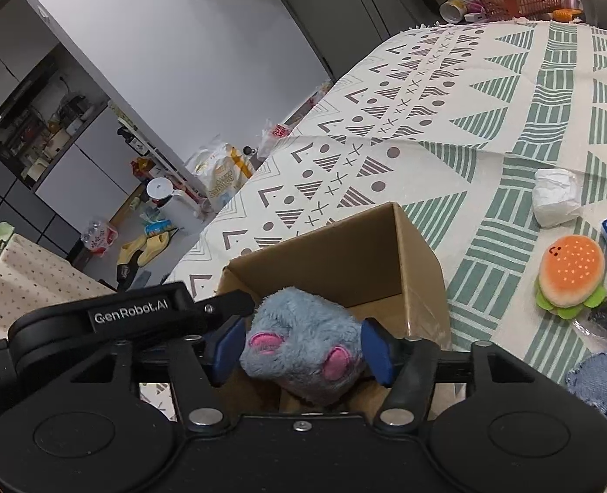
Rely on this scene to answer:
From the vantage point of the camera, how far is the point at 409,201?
1.060 ft

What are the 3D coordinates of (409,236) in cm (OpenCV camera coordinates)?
(6.3, -0.6, 18.5)

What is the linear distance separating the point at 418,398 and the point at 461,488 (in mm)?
27

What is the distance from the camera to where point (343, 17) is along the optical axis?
1.20 meters

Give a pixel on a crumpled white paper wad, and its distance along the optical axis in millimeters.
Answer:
(555, 197), 195 millimeters

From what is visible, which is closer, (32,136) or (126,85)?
(126,85)

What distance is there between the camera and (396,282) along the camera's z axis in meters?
0.25

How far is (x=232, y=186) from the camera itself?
1273 millimetres

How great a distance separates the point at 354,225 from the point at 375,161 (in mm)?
198

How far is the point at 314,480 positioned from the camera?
4.2 centimetres

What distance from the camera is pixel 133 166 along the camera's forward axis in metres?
2.06

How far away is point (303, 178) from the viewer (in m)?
0.45

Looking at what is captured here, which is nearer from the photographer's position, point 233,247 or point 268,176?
point 233,247

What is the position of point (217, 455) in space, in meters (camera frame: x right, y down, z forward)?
(-0.015, 0.036, 0.046)

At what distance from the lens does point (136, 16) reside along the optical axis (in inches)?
37.16

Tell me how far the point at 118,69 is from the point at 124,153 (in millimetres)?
1285

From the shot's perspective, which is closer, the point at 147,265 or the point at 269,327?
the point at 269,327

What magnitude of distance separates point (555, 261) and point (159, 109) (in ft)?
4.53
